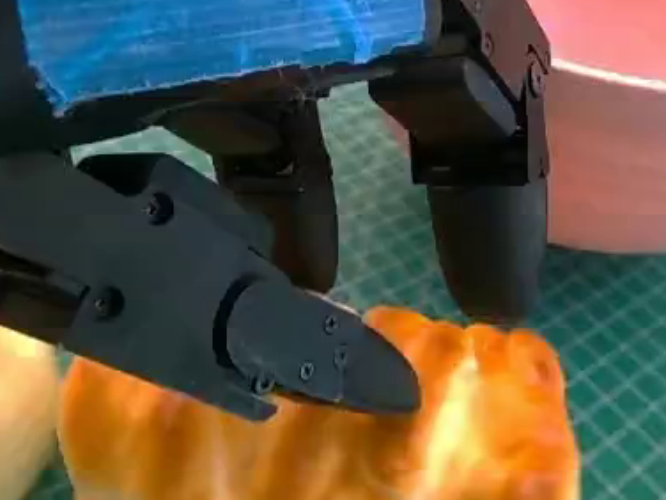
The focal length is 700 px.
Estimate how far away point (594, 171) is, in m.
0.176
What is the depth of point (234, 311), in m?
0.087
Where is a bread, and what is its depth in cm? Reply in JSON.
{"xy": [457, 490], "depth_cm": 13.2}
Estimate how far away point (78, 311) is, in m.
0.073
